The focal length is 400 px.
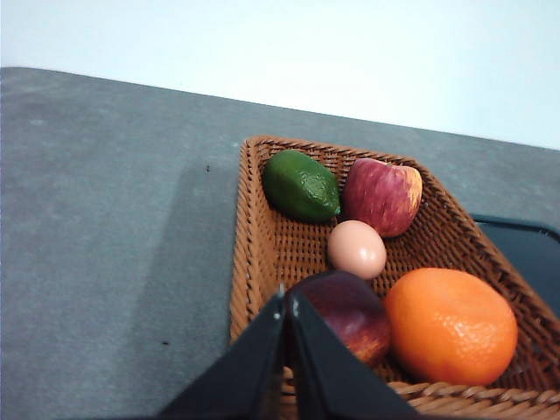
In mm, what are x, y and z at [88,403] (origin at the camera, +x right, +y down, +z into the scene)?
(-107, 103, 211)

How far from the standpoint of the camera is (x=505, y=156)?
733 mm

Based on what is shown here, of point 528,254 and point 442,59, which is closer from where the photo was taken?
point 528,254

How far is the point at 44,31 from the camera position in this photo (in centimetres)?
62.7

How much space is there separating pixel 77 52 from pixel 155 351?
590 mm

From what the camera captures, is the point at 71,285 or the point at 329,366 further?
the point at 71,285

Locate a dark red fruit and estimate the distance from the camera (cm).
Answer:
(349,314), 20.7 cm

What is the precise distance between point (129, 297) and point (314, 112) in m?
0.55

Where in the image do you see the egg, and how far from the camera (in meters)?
[356, 248], 0.301 meters

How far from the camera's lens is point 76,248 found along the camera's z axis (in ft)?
1.02

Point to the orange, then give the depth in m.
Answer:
[451,325], 0.218 m

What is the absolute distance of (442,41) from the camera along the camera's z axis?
0.69m

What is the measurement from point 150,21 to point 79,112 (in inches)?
7.96

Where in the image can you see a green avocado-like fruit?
[302, 184]

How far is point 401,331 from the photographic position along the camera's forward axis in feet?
0.76

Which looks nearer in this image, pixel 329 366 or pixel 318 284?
pixel 329 366

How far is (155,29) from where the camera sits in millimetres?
639

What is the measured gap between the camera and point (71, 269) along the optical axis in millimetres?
290

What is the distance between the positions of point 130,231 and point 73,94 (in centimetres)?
36.5

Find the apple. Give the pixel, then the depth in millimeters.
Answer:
[382,195], 344 millimeters

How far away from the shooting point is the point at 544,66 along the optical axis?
0.73 metres

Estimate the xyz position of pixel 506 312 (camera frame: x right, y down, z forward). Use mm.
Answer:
(123, 59, 230)
